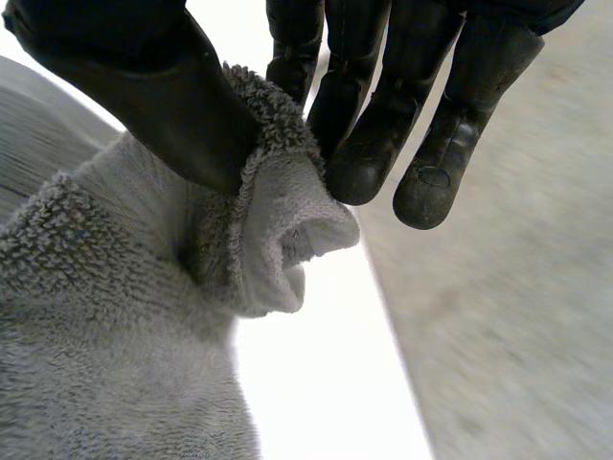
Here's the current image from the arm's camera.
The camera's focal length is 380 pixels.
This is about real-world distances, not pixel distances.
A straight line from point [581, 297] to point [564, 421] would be 6.6 inches long.
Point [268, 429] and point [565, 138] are 23.5 inches apart.
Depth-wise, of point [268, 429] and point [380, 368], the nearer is point [268, 429].
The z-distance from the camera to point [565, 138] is 22.8 inches.
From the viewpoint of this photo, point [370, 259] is 27.7 inches away.
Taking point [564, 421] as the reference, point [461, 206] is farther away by 5.5 inches.
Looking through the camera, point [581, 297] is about 20.6 inches away.
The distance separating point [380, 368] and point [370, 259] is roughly 8.4 inches.
